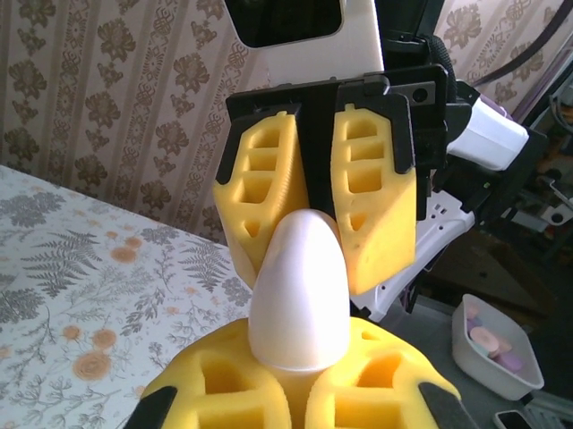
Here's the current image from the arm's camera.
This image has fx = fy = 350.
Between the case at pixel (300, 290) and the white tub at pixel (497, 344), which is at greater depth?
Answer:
The white tub
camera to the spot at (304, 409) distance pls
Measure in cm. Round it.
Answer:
Approximately 7 cm
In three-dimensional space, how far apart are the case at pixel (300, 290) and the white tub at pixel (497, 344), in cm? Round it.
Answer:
Approximately 84 cm
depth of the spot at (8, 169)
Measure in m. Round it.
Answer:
Approximately 0.66 m
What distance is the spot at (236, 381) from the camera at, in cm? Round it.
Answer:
Approximately 7 cm
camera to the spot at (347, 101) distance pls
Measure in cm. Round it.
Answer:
Approximately 13 cm
